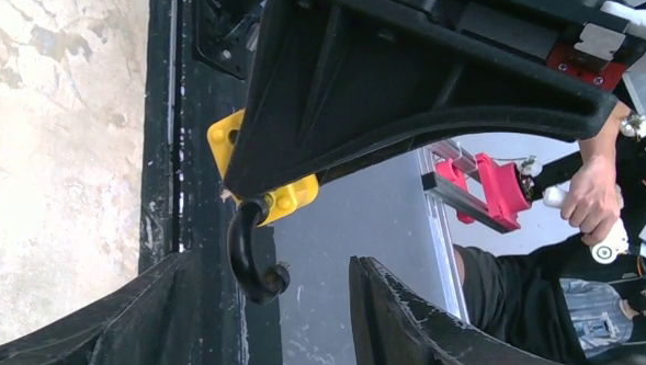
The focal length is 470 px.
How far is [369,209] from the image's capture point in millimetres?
648

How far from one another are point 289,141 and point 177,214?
256 millimetres

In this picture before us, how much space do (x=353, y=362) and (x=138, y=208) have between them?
0.940ft

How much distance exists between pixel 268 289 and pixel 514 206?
972mm

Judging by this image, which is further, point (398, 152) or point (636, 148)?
point (636, 148)

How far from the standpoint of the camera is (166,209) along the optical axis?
0.38 metres

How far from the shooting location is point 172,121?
42.3 cm

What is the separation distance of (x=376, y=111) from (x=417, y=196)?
0.67 m

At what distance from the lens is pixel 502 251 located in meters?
1.26

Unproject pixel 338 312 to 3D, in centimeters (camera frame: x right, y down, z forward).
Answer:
(1.6, 14.2, 51.4)

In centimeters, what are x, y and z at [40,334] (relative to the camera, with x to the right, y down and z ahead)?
(-5.1, 2.8, 8.2)

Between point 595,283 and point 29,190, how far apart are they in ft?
3.67

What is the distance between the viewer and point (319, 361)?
463 millimetres

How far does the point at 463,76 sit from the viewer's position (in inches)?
5.25

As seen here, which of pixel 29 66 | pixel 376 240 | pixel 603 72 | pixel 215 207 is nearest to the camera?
pixel 603 72

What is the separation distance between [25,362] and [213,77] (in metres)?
0.44

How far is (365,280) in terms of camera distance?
124 millimetres

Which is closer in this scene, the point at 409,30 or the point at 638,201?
the point at 409,30

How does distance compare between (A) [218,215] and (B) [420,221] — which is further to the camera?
(B) [420,221]

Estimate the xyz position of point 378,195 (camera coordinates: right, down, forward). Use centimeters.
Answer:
(8.0, 1.9, 68.8)

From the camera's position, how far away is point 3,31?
1.045 feet

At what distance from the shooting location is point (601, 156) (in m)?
0.79

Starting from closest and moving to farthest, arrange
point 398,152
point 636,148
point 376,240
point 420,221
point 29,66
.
1. point 398,152
2. point 29,66
3. point 376,240
4. point 420,221
5. point 636,148
